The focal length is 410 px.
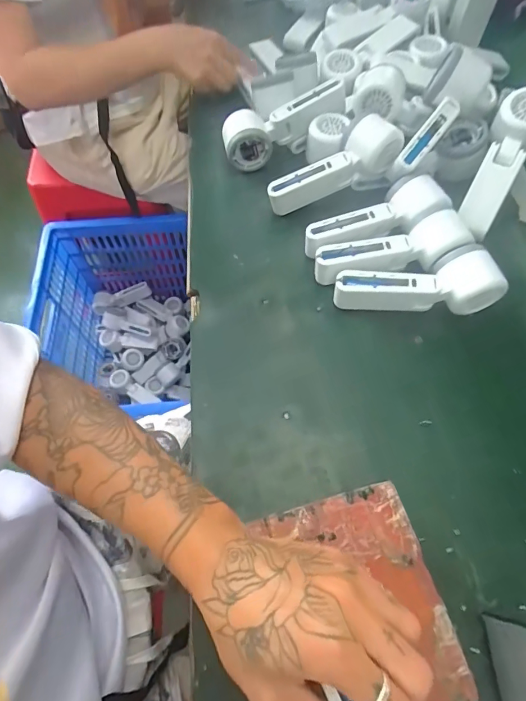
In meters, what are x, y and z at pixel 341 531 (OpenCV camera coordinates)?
(0.060, 0.139, 0.326)

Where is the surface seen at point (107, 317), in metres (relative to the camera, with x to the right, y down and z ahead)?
(-0.423, -0.090, 1.105)

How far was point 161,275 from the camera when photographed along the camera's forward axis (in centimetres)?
112.7

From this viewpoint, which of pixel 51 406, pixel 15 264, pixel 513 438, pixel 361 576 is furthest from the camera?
pixel 15 264

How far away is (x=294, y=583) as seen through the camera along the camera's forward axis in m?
0.25

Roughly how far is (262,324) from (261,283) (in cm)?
5.2

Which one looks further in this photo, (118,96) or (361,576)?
(118,96)

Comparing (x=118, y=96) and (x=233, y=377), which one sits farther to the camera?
(x=118, y=96)

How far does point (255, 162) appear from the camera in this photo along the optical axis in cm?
53.8

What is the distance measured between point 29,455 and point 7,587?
9.8 centimetres

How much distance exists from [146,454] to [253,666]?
14.5 centimetres

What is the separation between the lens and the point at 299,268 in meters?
0.48

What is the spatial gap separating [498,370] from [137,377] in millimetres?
914

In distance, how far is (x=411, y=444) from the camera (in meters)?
0.40

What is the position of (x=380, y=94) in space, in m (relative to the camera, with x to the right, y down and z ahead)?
(0.143, -0.311, 0.492)

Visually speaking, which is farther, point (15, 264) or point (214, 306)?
point (15, 264)

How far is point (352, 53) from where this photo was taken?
0.57 m

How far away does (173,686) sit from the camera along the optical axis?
48.2 cm

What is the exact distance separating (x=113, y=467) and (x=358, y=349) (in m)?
0.27

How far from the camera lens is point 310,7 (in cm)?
66.7

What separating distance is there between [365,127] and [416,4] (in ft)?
0.96

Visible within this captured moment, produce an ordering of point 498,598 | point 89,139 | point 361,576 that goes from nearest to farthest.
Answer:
point 361,576, point 498,598, point 89,139

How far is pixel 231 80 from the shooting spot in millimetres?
624
